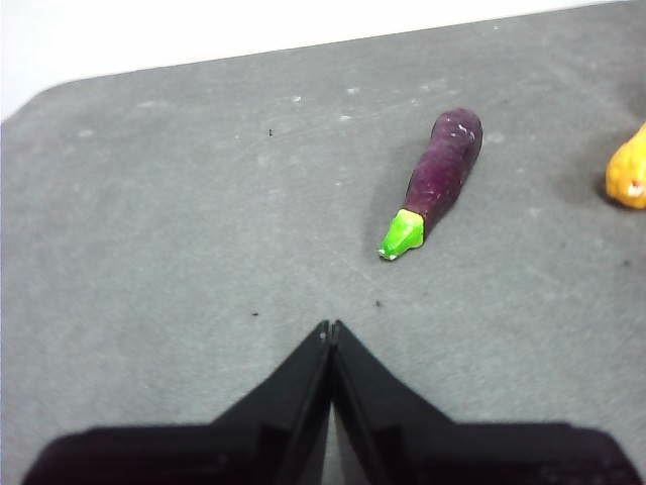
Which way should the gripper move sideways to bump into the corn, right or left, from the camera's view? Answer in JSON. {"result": "right"}
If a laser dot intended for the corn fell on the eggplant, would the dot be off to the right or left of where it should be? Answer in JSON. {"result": "left"}
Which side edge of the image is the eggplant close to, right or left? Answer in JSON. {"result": "right"}
